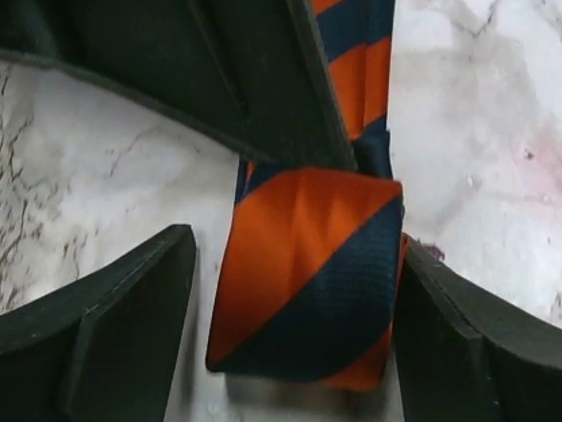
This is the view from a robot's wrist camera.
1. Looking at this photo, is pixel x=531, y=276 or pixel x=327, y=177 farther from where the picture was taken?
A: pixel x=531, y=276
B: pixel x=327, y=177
A
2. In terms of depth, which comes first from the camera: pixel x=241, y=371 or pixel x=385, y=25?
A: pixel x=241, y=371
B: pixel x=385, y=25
A
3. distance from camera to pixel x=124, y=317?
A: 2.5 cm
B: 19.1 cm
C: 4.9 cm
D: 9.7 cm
D
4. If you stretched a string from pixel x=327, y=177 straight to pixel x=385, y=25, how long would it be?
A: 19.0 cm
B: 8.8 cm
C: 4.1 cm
B
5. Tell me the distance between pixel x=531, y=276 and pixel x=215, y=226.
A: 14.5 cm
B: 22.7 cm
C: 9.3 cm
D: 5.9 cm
C
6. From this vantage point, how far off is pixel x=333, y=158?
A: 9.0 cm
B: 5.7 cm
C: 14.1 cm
C
